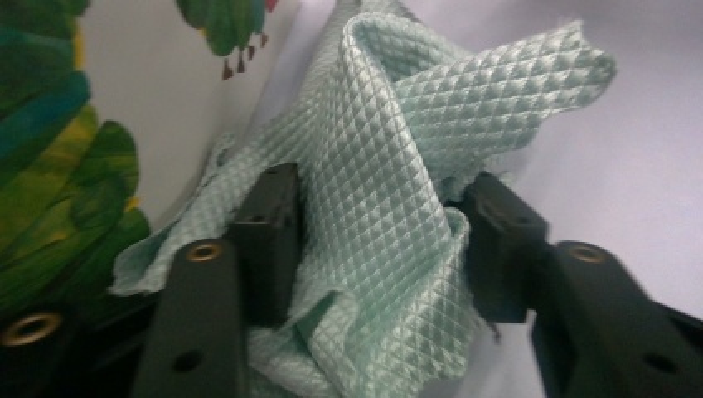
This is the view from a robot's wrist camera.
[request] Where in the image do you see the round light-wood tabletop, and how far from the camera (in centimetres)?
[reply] can't see any round light-wood tabletop
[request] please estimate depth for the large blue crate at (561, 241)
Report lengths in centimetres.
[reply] large blue crate not visible
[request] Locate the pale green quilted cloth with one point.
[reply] (390, 166)
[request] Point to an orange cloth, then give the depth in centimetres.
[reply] not in the image
